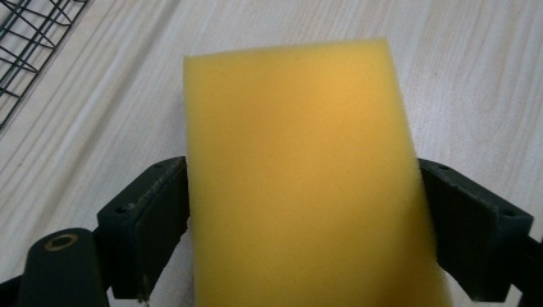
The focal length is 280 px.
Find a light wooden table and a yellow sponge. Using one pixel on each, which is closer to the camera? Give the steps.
Light wooden table: pixel (480, 70), depth ≈ 12.5 cm
Yellow sponge: pixel (301, 178), depth ≈ 7.8 cm
Comparison: 7.8 < 12.5
Answer: yellow sponge
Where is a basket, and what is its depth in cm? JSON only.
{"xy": [30, 39], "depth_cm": 12.4}
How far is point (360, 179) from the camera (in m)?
0.079
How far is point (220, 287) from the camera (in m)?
0.073
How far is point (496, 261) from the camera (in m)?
0.064
